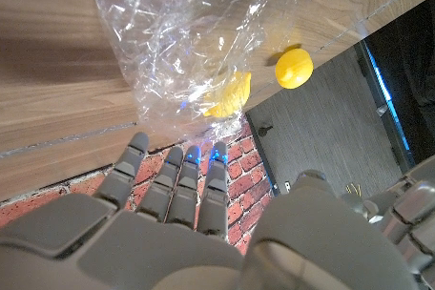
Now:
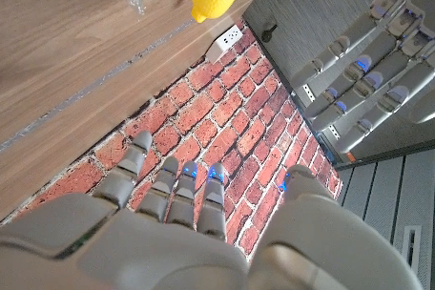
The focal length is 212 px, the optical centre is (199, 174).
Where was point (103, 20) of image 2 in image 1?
[121, 92]
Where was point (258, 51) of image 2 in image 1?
[252, 143]
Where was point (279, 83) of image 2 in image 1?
[264, 176]
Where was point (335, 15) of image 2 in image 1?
[320, 137]
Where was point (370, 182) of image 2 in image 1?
out of view
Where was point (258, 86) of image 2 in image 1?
[244, 172]
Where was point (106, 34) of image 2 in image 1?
[120, 102]
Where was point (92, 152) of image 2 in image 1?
[67, 183]
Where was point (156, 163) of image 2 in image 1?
hidden
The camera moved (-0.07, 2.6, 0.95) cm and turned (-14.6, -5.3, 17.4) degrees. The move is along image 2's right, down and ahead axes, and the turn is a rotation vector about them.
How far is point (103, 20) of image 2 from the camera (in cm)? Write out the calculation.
In image 1: (121, 92)
Lens distortion: small, but non-square pixels can throw off triangulation
Depth: about 21.0 cm
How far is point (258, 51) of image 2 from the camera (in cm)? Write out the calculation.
In image 1: (252, 143)
Lens distortion: small, but non-square pixels can throw off triangulation
Depth: about 93.9 cm
